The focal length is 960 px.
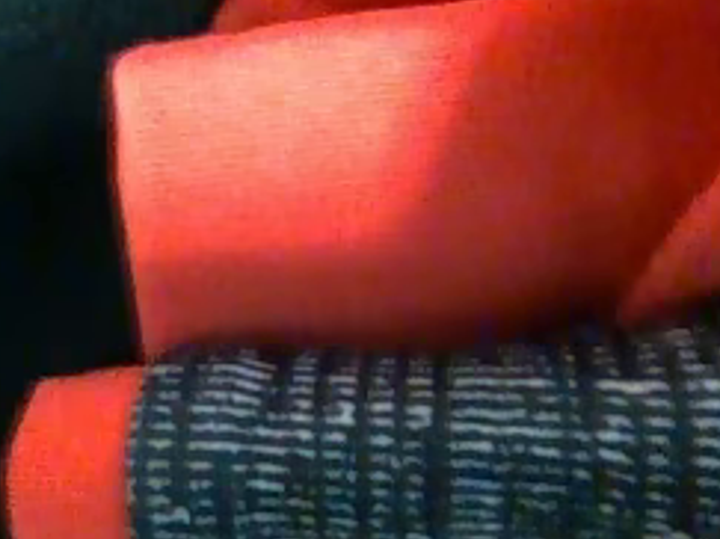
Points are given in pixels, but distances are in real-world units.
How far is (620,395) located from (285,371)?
21 mm

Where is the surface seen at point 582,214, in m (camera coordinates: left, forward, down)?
(-0.015, 0.068, -0.004)

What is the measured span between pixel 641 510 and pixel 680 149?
0.024 meters

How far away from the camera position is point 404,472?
2.50 inches

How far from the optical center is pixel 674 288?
6.9cm

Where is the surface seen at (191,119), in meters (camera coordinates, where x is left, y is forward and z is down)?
(0.011, 0.063, -0.010)

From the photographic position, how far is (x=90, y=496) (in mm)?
63

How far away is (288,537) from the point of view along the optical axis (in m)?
0.062

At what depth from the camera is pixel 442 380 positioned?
0.215 feet

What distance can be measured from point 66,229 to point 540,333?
3.8cm

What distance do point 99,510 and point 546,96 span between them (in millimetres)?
40

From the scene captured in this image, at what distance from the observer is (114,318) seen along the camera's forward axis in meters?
0.079

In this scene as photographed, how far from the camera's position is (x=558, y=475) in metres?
0.064

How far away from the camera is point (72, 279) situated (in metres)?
0.078

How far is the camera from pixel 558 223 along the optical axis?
68mm

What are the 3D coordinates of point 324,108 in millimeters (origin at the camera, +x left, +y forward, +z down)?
(2, 64, -11)

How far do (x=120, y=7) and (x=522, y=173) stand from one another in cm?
3.2

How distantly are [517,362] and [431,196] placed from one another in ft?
0.041
